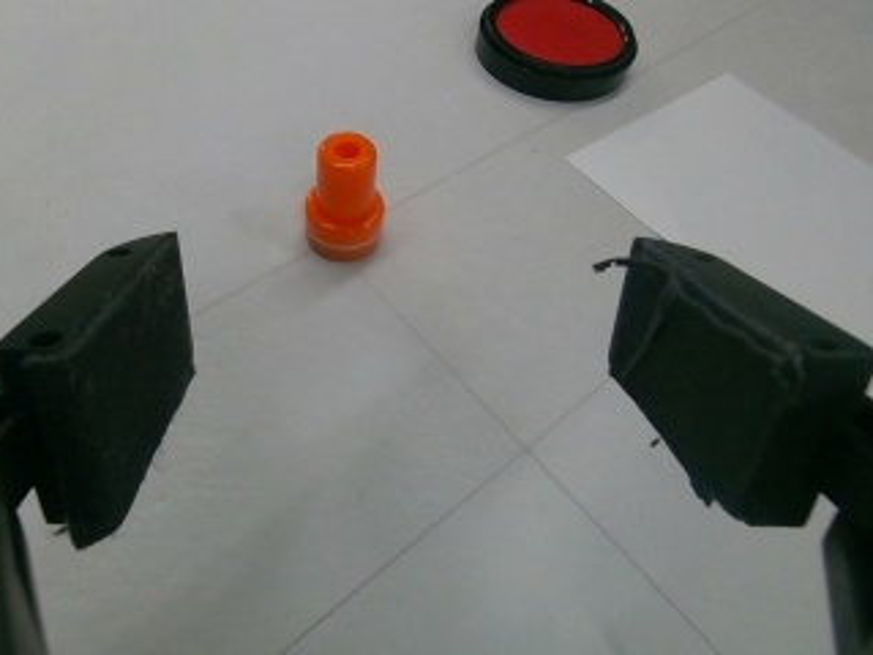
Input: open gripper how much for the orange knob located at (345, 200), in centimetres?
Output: 2.3 centimetres
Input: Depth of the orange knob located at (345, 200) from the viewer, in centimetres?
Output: 17.9 centimetres
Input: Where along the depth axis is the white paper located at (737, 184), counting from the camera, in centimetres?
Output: 22.6 centimetres
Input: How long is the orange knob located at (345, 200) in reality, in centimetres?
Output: 4.0 centimetres
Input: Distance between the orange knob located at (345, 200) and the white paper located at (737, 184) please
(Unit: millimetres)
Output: 158 millimetres
